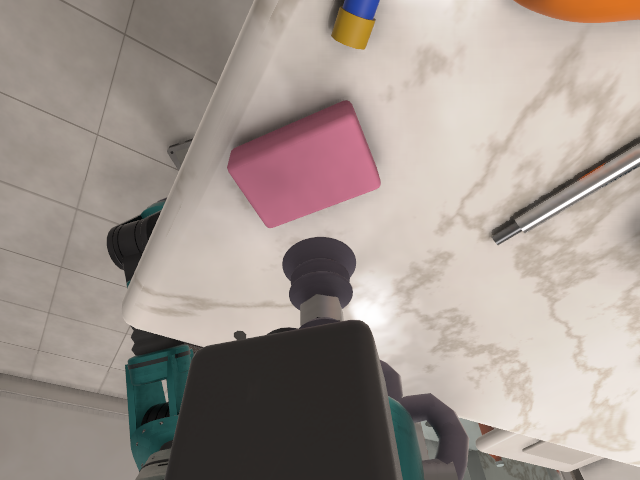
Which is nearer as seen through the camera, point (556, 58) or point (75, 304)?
point (556, 58)

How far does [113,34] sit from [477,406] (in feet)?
3.533

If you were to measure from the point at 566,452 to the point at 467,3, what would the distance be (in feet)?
5.578

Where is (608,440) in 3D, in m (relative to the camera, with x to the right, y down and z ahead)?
(0.319, 0.221, 0.442)

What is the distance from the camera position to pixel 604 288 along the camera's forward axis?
267 mm

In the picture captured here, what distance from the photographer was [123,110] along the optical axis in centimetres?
107.6

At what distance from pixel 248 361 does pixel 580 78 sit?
7.33 inches

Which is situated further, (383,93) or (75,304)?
(75,304)

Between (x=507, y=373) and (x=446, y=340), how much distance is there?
0.081 meters

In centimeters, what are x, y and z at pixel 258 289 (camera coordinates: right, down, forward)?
(-3.9, 3.1, 25.2)

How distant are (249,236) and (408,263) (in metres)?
0.096

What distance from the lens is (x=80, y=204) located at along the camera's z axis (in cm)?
127.1

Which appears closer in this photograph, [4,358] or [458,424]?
[458,424]

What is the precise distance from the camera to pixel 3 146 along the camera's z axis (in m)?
1.129

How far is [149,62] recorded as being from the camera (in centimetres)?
99.9

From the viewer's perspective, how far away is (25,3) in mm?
904

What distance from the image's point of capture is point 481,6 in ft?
0.498

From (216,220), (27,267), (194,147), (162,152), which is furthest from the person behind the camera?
(27,267)

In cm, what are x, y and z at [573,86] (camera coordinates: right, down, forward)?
(11.0, -6.7, 17.4)

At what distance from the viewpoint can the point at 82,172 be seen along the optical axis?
1.195 metres

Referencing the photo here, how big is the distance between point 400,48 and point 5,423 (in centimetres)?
232.3

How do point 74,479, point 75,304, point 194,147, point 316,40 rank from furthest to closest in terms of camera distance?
point 74,479 → point 75,304 → point 194,147 → point 316,40

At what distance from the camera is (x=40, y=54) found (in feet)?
3.199
